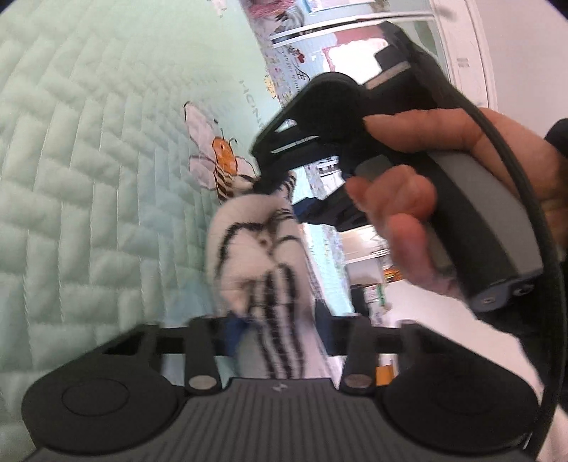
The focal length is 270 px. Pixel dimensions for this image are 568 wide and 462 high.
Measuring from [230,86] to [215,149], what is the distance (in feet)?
0.536

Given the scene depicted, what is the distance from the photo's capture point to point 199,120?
0.234m

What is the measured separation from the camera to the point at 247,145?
1.171 feet

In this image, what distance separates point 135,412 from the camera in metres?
0.045

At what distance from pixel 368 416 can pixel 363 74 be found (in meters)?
2.504

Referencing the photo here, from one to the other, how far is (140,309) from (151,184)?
78 millimetres

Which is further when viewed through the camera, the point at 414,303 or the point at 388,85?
the point at 414,303

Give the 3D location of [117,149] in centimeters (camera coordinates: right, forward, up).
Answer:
(-9.2, 12.4, 5.3)

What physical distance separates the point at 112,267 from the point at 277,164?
0.127 metres

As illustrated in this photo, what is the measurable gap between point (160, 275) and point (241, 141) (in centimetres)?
25.3

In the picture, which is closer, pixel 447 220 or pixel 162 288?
pixel 447 220

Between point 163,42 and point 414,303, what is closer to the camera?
point 163,42

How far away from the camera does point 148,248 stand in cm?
13.8

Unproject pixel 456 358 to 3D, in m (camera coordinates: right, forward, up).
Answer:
(0.054, 0.061, -0.035)

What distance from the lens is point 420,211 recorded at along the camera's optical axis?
10.4cm

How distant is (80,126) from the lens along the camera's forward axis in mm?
96

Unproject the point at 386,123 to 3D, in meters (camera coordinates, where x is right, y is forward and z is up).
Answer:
(0.058, 0.124, 0.064)

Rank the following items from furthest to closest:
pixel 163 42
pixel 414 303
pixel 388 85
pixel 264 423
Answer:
pixel 414 303 → pixel 163 42 → pixel 388 85 → pixel 264 423

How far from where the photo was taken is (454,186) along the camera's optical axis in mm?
100

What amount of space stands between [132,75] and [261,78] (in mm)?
532

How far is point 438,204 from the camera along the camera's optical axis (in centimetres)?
10.3

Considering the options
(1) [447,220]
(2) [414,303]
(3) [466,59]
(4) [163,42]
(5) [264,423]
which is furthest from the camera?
(2) [414,303]

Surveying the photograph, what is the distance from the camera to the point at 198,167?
0.214 metres
